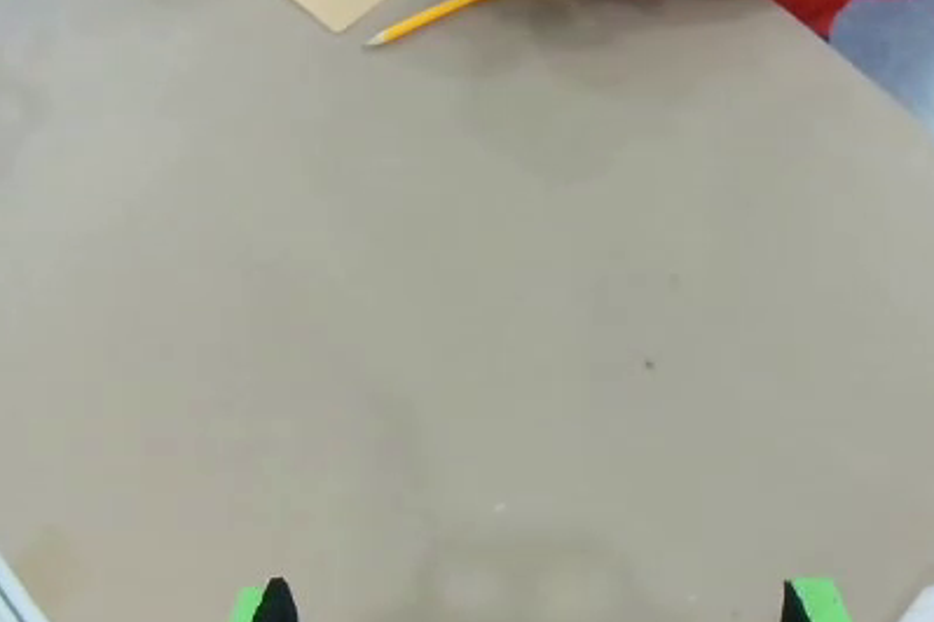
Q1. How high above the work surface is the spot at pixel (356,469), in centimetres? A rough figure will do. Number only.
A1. 0

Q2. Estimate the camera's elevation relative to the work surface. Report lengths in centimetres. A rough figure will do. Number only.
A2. 44

